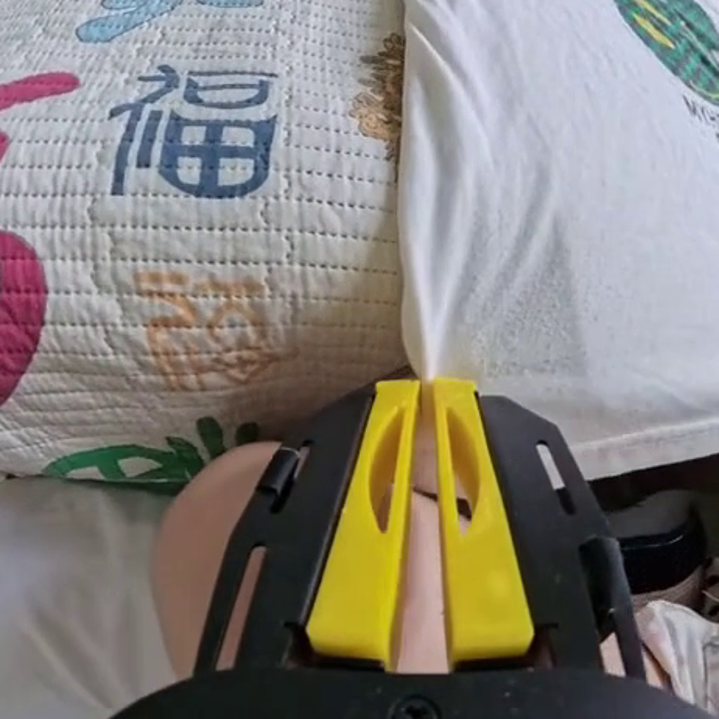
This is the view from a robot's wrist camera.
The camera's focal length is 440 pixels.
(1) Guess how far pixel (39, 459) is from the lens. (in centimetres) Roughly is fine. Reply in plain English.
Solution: I'd estimate 31 cm.
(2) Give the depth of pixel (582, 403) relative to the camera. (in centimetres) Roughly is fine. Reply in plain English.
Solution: 26 cm from the camera.
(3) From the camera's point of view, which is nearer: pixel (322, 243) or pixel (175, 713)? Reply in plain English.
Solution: The closer one is pixel (175, 713).
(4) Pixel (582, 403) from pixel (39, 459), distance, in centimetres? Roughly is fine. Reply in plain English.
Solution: roughly 42 cm
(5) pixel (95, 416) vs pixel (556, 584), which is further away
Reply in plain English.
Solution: Pixel (95, 416), I'd say.
